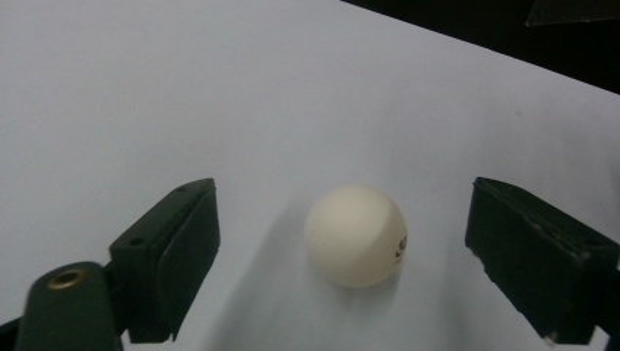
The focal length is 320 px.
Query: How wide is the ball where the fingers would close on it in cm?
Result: 3.7 cm.
